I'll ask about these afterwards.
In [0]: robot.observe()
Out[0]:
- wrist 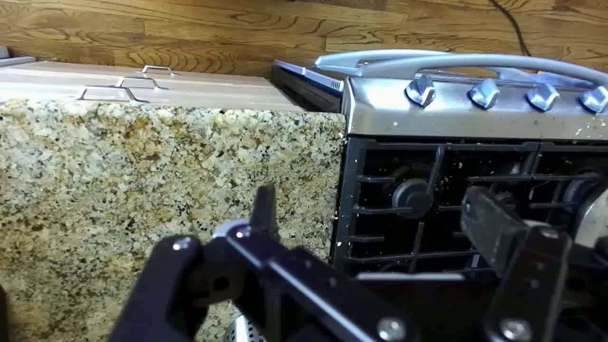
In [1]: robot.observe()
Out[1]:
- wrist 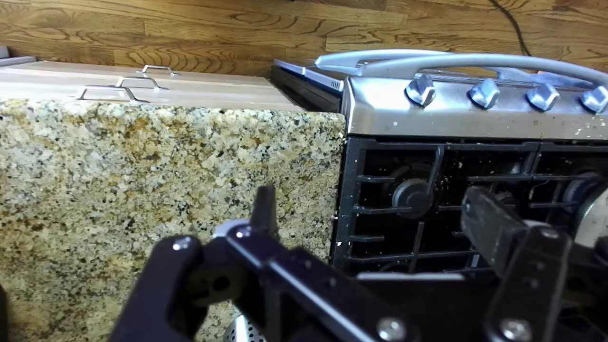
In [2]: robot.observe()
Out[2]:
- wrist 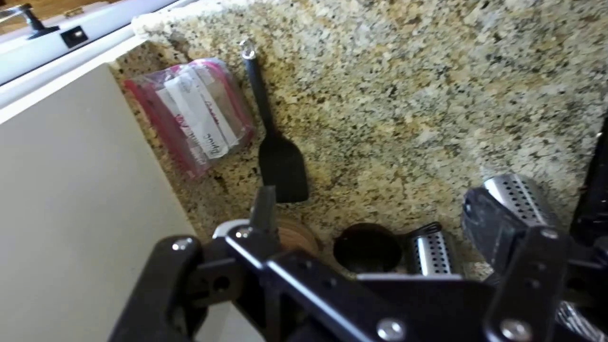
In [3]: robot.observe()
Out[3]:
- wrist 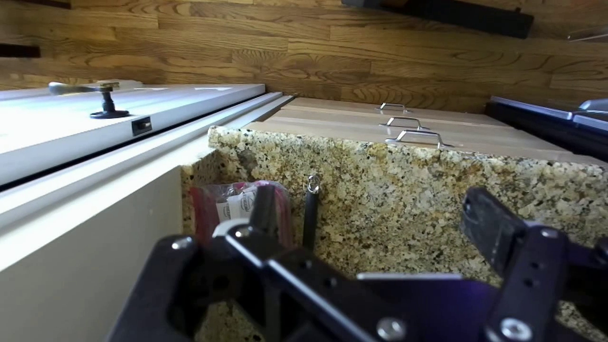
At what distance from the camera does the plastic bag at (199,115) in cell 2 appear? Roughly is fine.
599 mm
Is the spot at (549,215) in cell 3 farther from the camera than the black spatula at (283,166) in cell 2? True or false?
False
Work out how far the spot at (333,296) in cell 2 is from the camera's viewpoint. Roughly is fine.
81 mm
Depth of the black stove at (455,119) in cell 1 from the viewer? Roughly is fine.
618 mm
